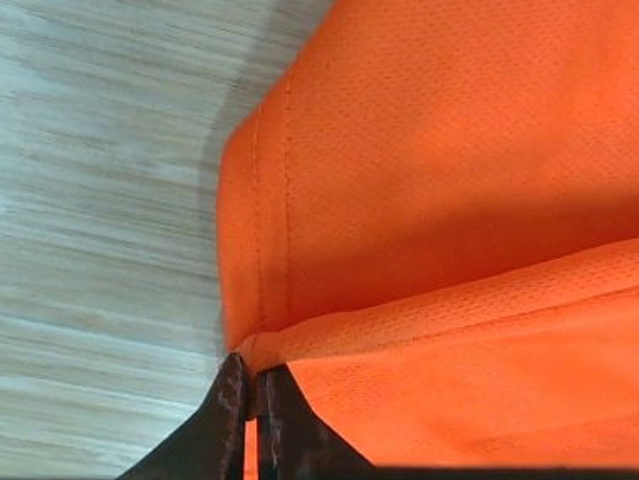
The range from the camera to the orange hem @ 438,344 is 7 in.
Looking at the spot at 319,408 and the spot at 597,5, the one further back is the spot at 319,408.
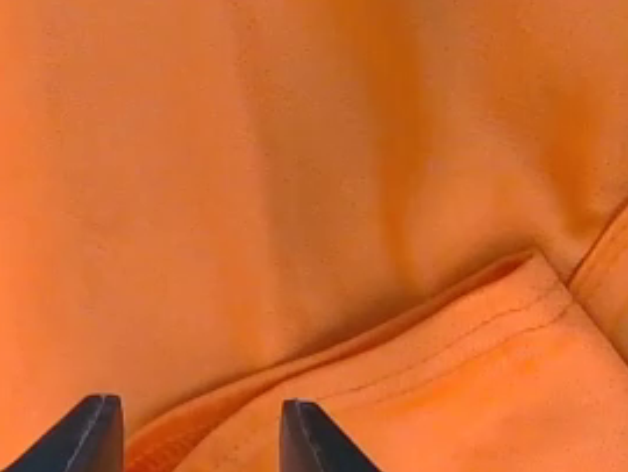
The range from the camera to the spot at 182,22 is 8 in.
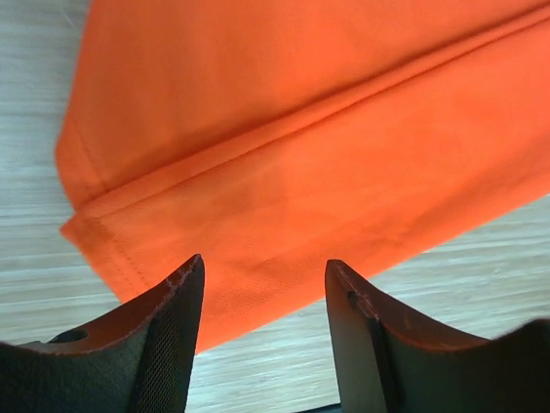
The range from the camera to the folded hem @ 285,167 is 7 in.
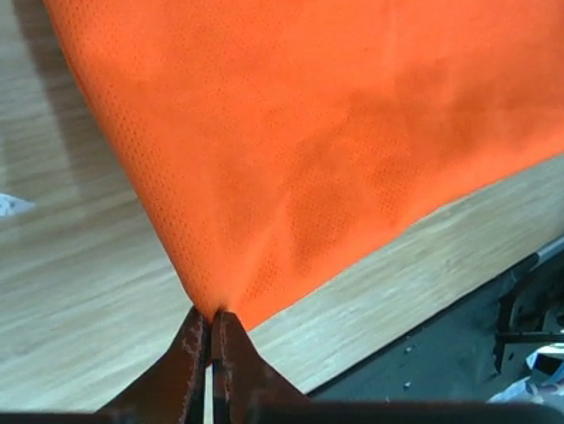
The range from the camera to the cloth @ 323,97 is 8 in.
